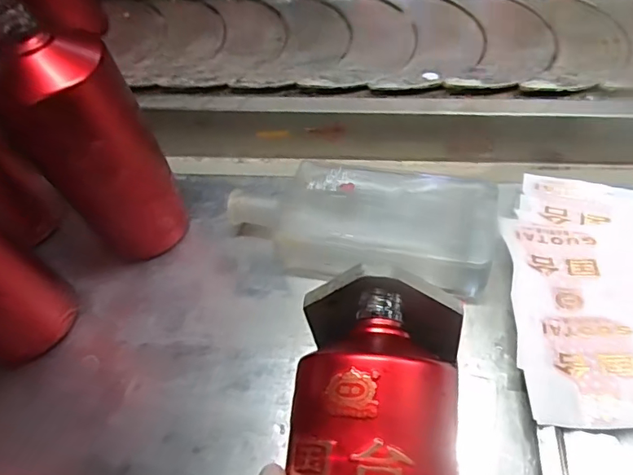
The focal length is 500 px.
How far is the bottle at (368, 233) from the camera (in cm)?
42.6
